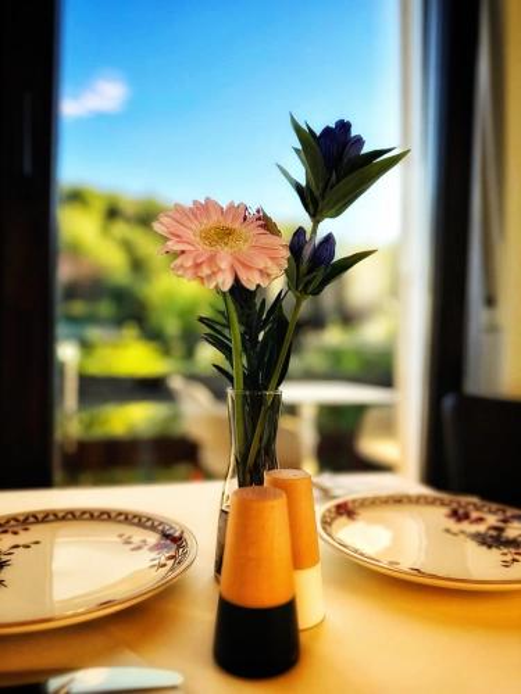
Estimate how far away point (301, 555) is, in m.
0.494
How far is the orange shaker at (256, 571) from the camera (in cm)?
42.3
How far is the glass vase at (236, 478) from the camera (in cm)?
55.0
